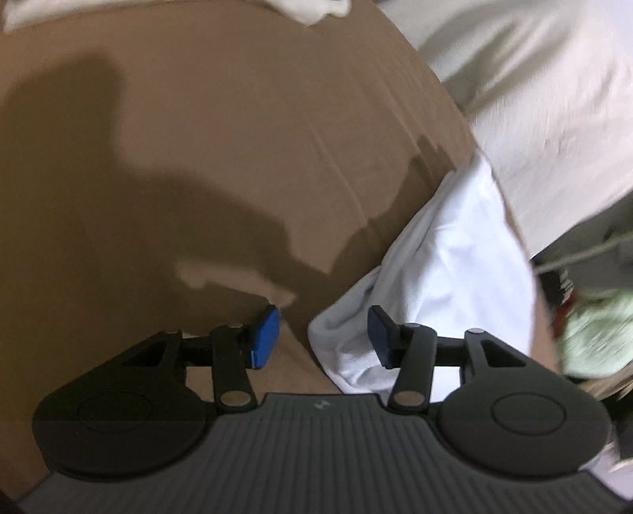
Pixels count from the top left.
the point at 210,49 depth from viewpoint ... 163 millimeters
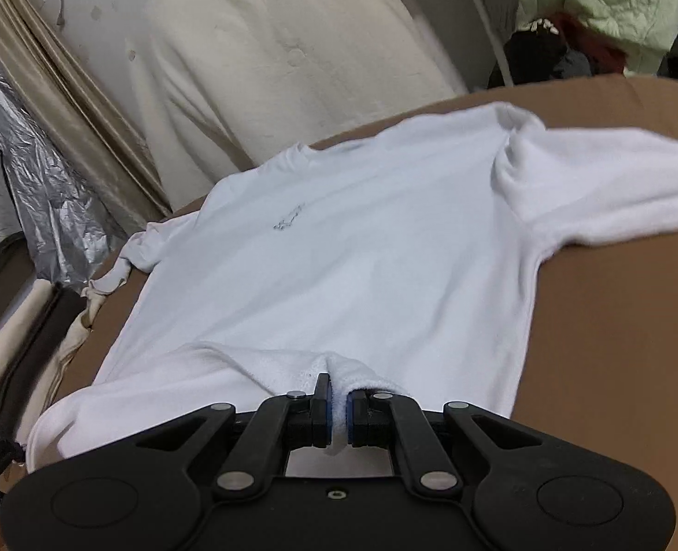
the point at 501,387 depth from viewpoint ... 150 millimeters
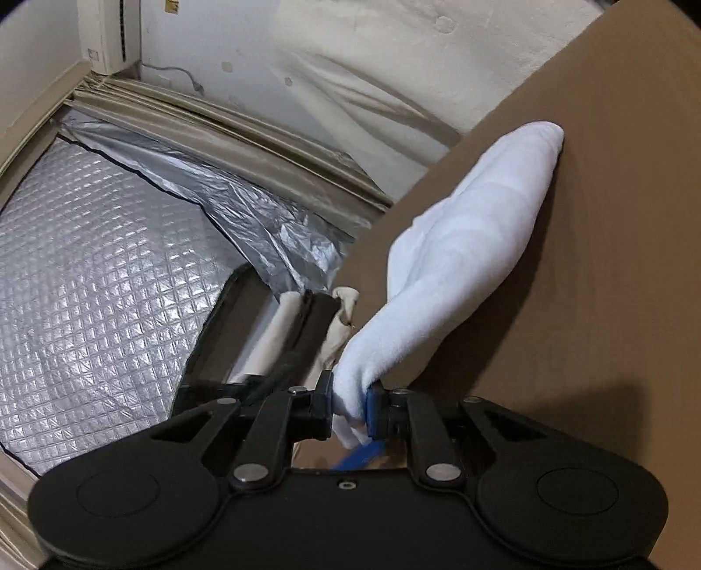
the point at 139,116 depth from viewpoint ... 981 millimeters
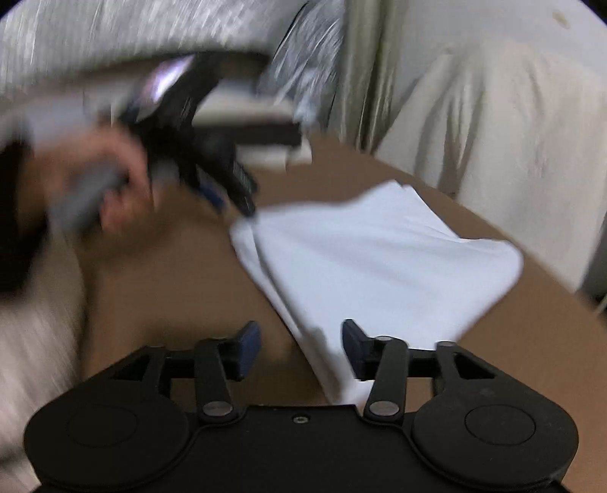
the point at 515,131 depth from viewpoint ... 496 millimeters
